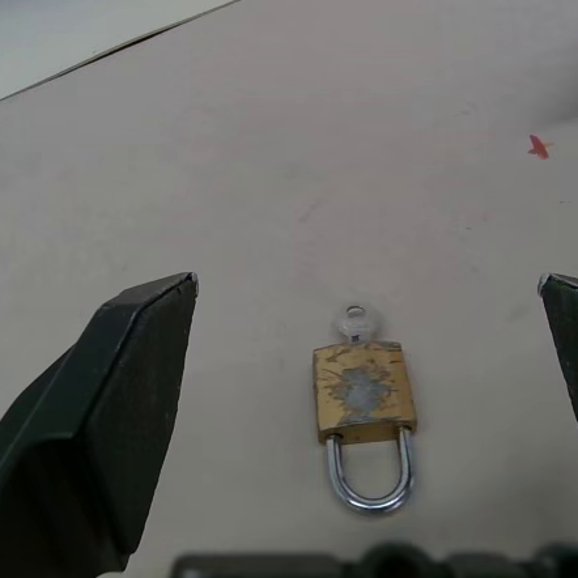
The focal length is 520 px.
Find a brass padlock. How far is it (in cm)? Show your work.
Pixel: (361, 382)
Edge pixels: (316, 413), (414, 406)
Size in pixels = sqrt((414 - 316)^2 + (413 - 406)^2) = 98 px
Physical size: about 2.3 cm
Depth = focal length * physical size / size in pixels = 520 * 2.3 / 98 = 12.2 cm
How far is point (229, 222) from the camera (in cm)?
17.5
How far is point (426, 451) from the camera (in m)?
0.118
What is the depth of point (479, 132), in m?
0.208
